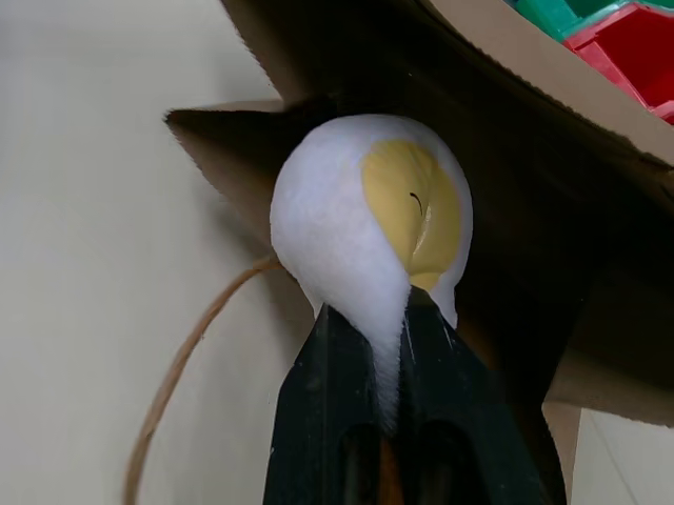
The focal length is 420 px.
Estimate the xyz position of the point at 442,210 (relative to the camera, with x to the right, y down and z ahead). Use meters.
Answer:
(0.027, -0.010, 0.102)

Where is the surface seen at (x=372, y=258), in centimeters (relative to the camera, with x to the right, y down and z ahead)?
(0.7, 0.1, 6.8)

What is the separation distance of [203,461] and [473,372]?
0.123 metres

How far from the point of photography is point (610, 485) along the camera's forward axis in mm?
194

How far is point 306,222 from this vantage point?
7.4 cm

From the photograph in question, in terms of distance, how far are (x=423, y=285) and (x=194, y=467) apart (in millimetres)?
113

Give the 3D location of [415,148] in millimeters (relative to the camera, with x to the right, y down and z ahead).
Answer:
(19, -24, 95)

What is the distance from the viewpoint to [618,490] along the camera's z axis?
0.637ft

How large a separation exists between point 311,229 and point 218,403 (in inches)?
4.46

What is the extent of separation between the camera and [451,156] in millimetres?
112

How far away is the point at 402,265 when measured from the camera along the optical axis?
0.075m

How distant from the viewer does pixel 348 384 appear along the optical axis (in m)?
0.060

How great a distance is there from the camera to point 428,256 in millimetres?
93

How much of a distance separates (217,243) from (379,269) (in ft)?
0.446

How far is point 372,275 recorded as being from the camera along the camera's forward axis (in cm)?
6.8

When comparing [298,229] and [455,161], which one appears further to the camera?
[455,161]

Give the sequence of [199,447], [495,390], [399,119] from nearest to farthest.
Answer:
[495,390] < [399,119] < [199,447]

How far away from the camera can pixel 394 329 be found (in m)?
0.067

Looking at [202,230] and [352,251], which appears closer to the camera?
[352,251]

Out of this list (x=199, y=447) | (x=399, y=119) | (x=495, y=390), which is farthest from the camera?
(x=199, y=447)

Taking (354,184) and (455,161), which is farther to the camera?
(455,161)

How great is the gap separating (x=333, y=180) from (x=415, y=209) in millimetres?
20
